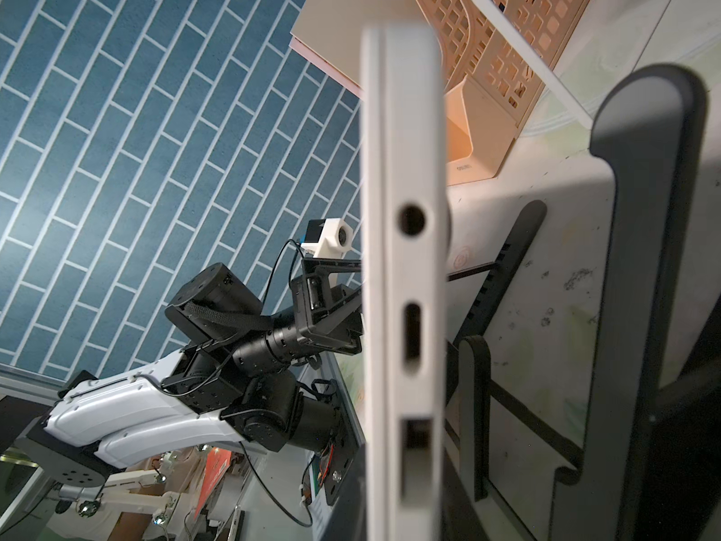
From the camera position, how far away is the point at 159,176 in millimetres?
614

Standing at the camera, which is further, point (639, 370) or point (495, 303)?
point (495, 303)

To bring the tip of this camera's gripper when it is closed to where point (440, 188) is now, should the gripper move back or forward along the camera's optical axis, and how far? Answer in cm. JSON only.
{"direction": "back", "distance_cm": 4.4}

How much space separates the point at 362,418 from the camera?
0.402m

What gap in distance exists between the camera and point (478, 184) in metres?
0.399

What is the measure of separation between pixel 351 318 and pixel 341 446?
193mm

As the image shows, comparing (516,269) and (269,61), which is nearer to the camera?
(516,269)

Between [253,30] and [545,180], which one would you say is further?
[253,30]

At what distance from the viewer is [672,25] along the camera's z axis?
0.231 m

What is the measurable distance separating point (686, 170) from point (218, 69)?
0.714 meters

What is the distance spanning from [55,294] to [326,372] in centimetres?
49.7

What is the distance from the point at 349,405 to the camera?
44.1 cm

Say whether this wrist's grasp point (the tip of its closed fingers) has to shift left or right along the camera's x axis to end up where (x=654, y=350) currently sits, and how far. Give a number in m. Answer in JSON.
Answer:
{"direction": "right", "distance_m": 0.083}

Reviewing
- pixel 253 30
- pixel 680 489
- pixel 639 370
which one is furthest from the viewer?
pixel 253 30

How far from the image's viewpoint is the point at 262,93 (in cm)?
63.5

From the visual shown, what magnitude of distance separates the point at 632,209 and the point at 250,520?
2.579 feet

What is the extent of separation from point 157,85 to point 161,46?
0.061m

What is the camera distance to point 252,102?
0.634 meters

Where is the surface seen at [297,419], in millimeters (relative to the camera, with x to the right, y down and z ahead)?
(-81, 186, 411)

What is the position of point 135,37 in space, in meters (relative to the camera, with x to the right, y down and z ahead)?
(-0.374, -0.366, 0.571)

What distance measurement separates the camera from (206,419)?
37.4 centimetres

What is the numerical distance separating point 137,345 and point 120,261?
16.0 cm

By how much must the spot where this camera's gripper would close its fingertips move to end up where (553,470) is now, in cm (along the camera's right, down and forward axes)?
(10.7, 6.1, 7.7)

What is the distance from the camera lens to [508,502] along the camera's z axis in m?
0.185

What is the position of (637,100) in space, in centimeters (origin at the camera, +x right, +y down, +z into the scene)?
(8.5, -4.9, 8.5)

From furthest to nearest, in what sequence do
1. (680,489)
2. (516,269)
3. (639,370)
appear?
(516,269) > (680,489) > (639,370)

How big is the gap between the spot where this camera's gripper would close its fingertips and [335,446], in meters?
0.362
